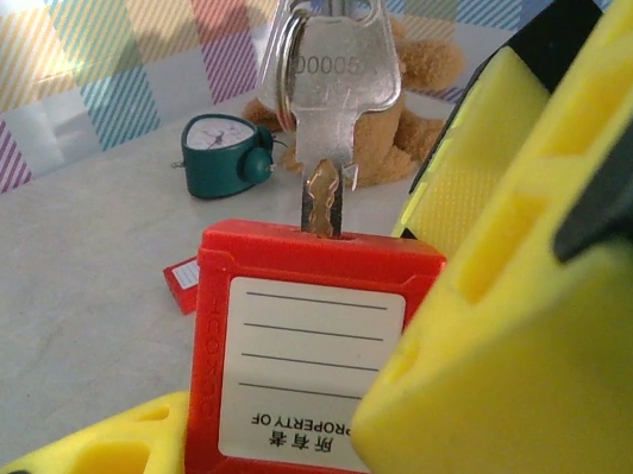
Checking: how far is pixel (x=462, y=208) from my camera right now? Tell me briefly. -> Close to 3.8 in.
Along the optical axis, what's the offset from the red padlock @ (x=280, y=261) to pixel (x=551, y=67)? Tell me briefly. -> 0.9 in farther.
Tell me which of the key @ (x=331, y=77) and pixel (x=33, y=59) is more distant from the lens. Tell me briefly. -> It's pixel (x=33, y=59).
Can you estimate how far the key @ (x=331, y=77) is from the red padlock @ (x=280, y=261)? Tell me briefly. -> Somewhere around 1.3 in.
